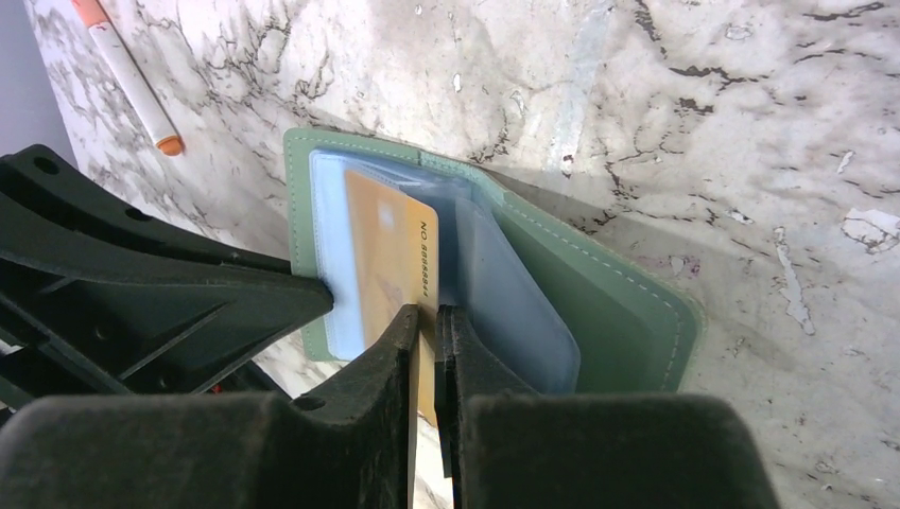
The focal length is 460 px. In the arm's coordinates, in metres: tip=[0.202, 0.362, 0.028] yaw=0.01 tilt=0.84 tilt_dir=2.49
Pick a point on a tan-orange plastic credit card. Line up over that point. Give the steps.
Tan-orange plastic credit card: pixel (392, 220)
Spot straight below the gripper: (462, 297)
Offset right in the picture ≈ -0.011 m
Offset up in the picture ≈ 0.031 m
Picture right, in the arm's axes = (cos(yaw), sin(yaw)) = (cos(0.01), sin(0.01)) = (1.000, 0.010)
Picture up, in the arm's axes = (-sin(yaw), cos(yaw)) = (-0.010, 1.000)
Move = offset right × picture right + offset up × picture up = -0.011 × (1.000, 0.010) + 0.031 × (-0.010, 1.000) = (-0.011, 0.031) m
New position = tip + move = (0.202, 0.362) + (-0.011, 0.031) = (0.191, 0.393) m
Length of the move = √((-0.011)² + 0.031²) = 0.033 m
Already lined up (within 0.02 m)? 0.033 ≥ 0.02, so no
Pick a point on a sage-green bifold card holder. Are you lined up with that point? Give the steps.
Sage-green bifold card holder: pixel (633, 322)
Spot straight below the gripper: (462, 297)
Offset right in the picture ≈ 0.061 m
Offset up in the picture ≈ 0.018 m (measured parallel to the ground, though from here the point appears below the landing spot)
Picture right, in the arm's axes = (cos(yaw), sin(yaw)) = (cos(0.01), sin(0.01)) = (1.000, 0.010)
Picture up, in the arm's axes = (-sin(yaw), cos(yaw)) = (-0.010, 1.000)
Move = offset right × picture right + offset up × picture up = 0.061 × (1.000, 0.010) + 0.018 × (-0.010, 1.000) = (0.061, 0.019) m
New position = tip + move = (0.202, 0.362) + (0.061, 0.019) = (0.263, 0.381) m
Length of the move = √(0.061² + 0.019²) = 0.064 m
Lined up (within 0.02 m)? 0.064 ≥ 0.02, so no
